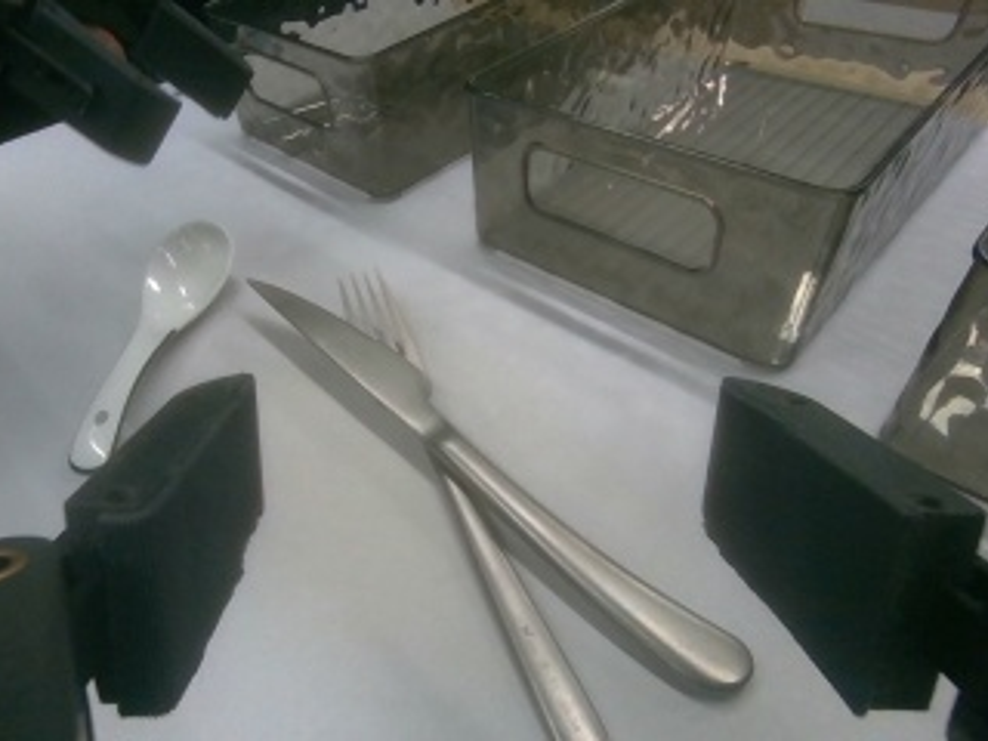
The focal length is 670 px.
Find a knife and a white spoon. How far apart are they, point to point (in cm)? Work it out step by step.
Knife: at (665, 631), depth ≈ 18.2 cm
White spoon: at (189, 270), depth ≈ 31.9 cm
Gap in the image plane ≈ 21.3 cm
Depth gap = 31.9 - 18.2 = 13.7 cm
Straight-line distance = √(gap in the image plane² + depth gap²) = √(21.3² + 13.7²) = 25.3 cm
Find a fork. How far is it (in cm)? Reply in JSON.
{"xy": [372, 307], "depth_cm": 29.8}
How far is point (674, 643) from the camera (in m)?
0.18
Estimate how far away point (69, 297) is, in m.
0.33
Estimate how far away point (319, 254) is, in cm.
33.1
